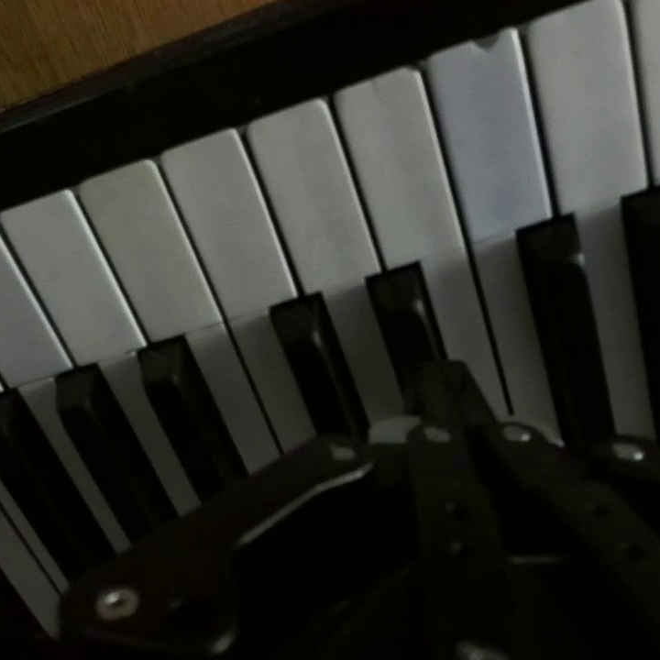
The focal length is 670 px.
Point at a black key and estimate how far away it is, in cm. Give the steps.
Location: (408, 307)
Opposite edges: (382, 336), (434, 321)
Size in the image = √((434 − 382)² + (336 − 321)²) = 54 px
Real size ≈ 1.4 cm
Distance from the camera = focal length × real size ÷ size in the image = 670 × 1.4 ÷ 54 = 17.4 cm
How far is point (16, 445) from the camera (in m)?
0.196
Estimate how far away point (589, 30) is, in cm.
15.4
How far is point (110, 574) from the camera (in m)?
0.091
